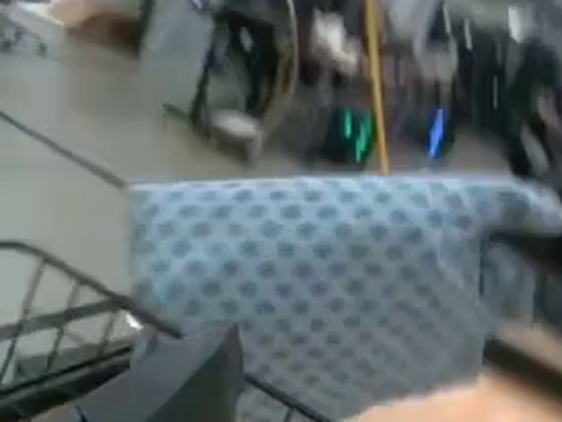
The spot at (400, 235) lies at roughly 0.38 m from the camera.
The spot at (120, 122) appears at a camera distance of 4.44 m.
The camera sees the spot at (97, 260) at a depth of 2.62 m.
